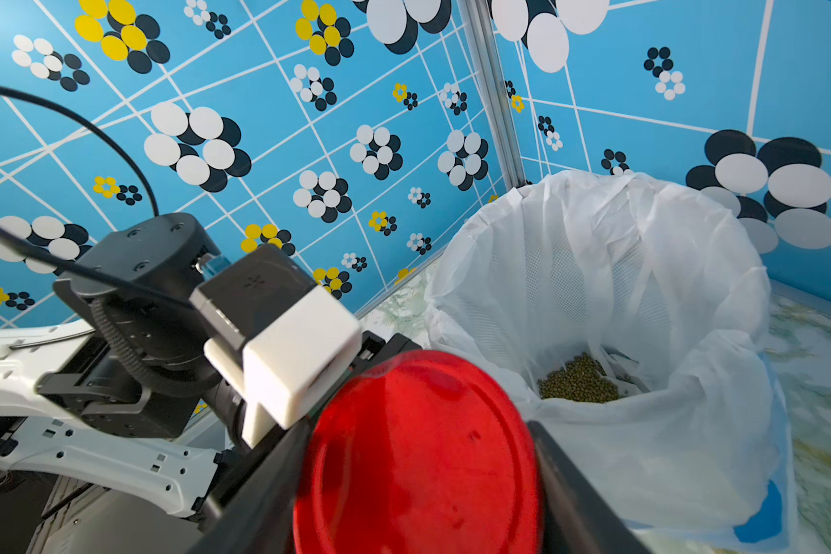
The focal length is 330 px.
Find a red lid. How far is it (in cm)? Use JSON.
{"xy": [419, 477], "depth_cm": 7.2}
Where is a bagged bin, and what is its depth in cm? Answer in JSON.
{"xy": [608, 266], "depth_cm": 36.0}
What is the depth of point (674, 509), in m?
0.19
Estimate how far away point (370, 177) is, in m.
0.68
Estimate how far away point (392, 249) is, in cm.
77.0
